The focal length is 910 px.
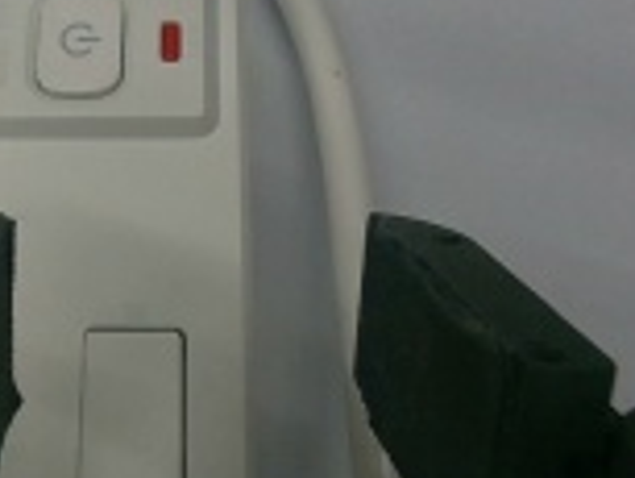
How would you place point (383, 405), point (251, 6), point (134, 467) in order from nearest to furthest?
point (383, 405), point (134, 467), point (251, 6)

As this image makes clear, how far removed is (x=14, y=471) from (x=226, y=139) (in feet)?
0.183

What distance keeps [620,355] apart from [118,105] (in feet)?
0.292

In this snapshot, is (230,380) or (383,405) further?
(230,380)

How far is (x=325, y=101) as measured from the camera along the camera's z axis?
0.506 feet

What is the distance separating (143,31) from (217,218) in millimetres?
32

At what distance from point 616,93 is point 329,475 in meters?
0.084

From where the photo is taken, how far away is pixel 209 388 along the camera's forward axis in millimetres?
121

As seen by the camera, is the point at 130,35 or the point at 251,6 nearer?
the point at 130,35

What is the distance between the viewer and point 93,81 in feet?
0.428

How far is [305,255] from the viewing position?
0.509 feet

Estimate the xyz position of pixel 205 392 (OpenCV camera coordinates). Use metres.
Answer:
(-0.015, 0.021, 0.121)

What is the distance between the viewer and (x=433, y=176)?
163 millimetres

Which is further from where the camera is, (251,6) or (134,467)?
(251,6)

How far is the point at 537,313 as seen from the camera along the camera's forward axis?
83 mm

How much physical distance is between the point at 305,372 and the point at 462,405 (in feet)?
0.229

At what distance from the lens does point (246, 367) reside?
123 mm

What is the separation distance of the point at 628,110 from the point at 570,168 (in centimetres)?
1.6

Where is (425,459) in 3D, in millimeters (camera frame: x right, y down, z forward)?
(9, 20, 87)

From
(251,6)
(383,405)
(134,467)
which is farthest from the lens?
(251,6)

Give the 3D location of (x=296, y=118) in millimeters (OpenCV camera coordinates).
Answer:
(-4, -21, 163)

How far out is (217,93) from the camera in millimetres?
135

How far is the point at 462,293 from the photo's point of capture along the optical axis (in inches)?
3.35
